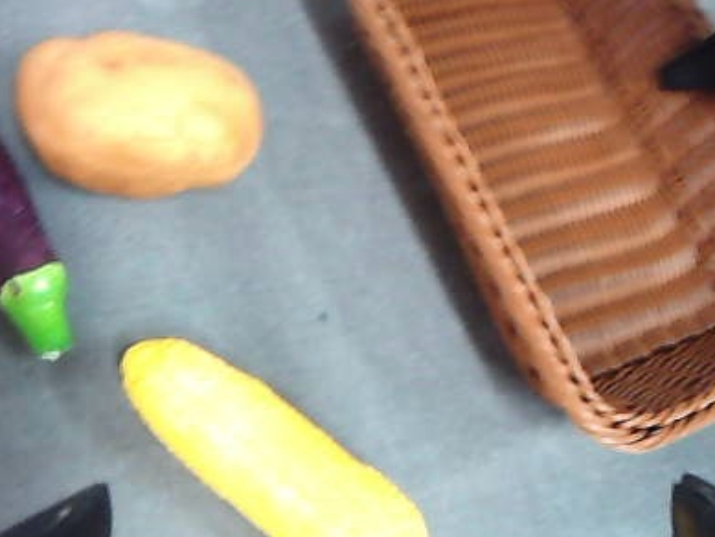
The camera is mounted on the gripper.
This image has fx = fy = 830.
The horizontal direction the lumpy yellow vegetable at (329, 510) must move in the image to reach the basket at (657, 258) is right.
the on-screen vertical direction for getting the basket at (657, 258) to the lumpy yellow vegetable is down
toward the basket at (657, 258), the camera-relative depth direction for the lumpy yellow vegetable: farther
